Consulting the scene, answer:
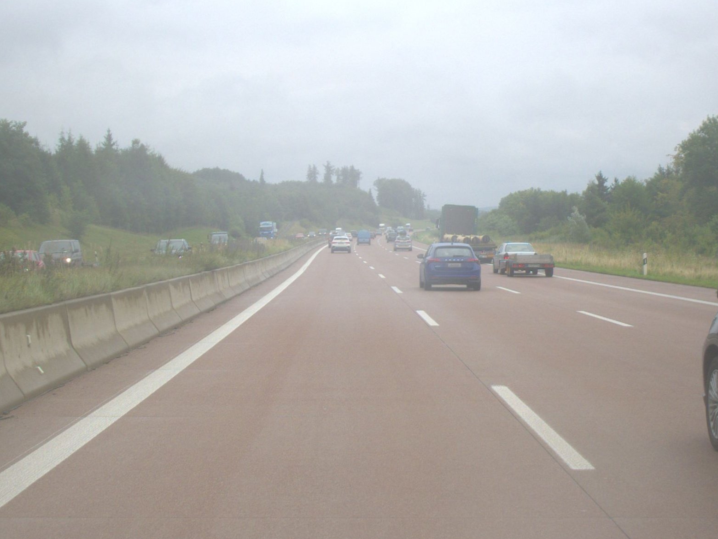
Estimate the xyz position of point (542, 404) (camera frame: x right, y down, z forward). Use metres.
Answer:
(1.74, 1.27, 14.97)

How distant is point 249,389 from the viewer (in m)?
16.3

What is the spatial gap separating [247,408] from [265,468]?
393 centimetres

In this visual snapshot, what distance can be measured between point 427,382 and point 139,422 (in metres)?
4.66

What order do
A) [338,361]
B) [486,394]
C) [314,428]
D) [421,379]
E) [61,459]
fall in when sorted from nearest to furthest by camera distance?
[61,459] → [314,428] → [486,394] → [421,379] → [338,361]

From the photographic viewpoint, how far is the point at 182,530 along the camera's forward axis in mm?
8355

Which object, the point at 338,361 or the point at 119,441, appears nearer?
the point at 119,441

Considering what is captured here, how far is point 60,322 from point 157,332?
22.1 ft

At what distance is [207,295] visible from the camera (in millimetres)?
32602

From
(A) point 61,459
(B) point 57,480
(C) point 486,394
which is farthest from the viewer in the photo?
(C) point 486,394

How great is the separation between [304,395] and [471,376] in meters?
2.94

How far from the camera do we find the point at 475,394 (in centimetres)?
1587

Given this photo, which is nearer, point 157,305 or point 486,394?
point 486,394

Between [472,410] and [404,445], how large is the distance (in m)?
2.65

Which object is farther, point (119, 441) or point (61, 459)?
point (119, 441)

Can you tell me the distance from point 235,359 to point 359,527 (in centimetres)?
1185

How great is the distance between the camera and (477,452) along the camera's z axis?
11.6 m

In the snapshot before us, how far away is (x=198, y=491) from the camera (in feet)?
31.7

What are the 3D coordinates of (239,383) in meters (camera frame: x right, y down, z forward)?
(-1.28, 1.22, 16.94)

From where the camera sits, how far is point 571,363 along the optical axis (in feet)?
65.6

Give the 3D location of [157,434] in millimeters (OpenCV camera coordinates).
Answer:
(-1589, 1290, 12462)

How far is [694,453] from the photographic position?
38.0 feet

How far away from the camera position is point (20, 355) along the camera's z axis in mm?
14954
